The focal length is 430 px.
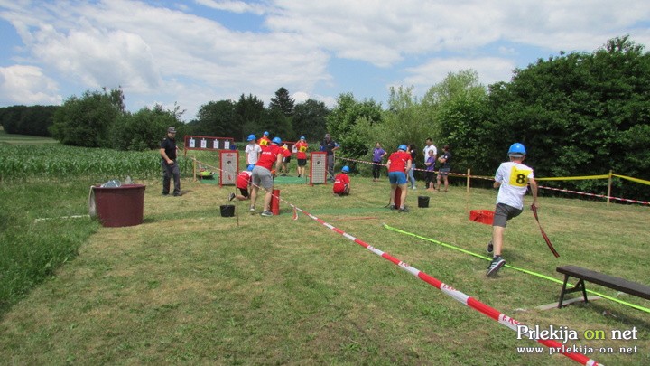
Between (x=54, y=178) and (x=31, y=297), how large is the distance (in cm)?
1394

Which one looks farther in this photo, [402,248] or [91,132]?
[91,132]

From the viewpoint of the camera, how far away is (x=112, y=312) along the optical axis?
14.3 ft

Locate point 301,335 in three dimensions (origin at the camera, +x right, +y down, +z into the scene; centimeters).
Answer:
(-21, 141, 392)

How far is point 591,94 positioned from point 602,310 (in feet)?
43.9

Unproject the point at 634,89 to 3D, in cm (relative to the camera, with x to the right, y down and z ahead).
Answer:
(1084, -329, 1491)

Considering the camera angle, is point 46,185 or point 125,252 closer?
point 125,252

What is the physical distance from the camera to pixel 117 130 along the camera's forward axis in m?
49.9

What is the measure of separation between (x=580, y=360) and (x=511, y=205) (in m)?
3.67

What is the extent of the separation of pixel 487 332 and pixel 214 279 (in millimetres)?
3236

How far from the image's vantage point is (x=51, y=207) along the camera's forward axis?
10664mm

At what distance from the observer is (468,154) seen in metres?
19.1

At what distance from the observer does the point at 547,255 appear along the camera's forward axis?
696cm

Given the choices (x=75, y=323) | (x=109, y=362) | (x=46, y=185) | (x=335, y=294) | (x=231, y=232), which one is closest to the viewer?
(x=109, y=362)

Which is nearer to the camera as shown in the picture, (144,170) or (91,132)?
(144,170)

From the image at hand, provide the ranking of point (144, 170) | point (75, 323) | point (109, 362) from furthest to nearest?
point (144, 170) → point (75, 323) → point (109, 362)

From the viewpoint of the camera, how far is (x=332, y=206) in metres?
11.9

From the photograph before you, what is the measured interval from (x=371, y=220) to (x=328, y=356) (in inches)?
241

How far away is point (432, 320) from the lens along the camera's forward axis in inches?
168

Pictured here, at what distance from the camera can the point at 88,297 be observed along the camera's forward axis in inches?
187

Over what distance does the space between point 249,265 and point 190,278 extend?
0.88 metres

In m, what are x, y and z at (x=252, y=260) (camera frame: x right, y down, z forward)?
(-1.06, 1.14, 6.22)

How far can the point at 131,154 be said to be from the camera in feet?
87.5
